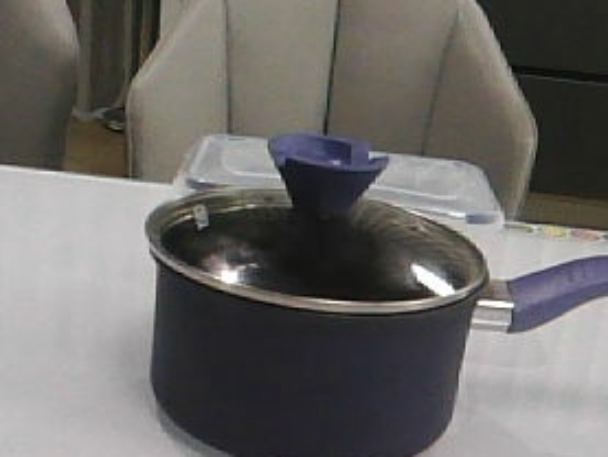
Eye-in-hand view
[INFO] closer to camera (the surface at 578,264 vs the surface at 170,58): surface at 578,264
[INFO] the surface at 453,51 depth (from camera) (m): 1.36
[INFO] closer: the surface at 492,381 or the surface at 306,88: surface at 492,381
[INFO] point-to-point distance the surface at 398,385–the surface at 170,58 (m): 0.88
